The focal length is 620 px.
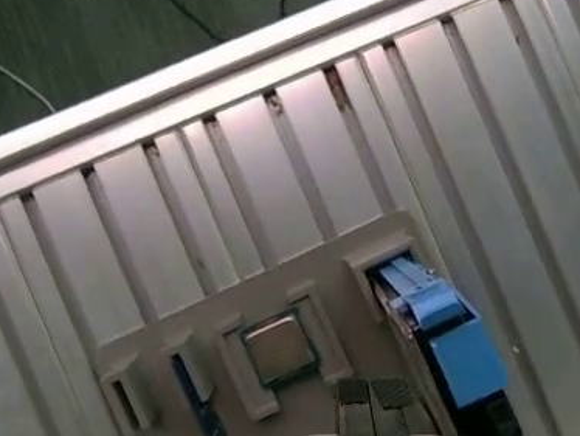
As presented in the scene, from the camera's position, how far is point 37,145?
381 millimetres

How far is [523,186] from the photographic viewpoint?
0.378 meters

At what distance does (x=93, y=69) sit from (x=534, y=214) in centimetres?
103.0

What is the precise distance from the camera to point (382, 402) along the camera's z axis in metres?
0.148

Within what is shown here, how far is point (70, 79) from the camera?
3.972 ft

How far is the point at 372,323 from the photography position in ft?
1.215

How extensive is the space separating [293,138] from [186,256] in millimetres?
97

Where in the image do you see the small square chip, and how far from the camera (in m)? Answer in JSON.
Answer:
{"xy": [275, 346], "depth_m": 0.362}

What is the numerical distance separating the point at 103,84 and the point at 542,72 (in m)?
0.999

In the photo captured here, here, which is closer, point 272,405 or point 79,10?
point 272,405

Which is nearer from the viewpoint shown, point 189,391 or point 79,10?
point 189,391

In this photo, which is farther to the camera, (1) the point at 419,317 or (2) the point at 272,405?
(2) the point at 272,405

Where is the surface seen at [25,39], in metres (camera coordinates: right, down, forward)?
(-0.517, -0.350, 1.211)

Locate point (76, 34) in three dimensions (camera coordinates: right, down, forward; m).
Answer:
(-0.417, -0.359, 1.207)

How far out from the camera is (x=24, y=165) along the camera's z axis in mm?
385

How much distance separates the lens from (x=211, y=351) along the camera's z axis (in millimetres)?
373

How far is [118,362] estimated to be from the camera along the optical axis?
1.233 ft

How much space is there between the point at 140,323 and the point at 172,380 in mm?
39
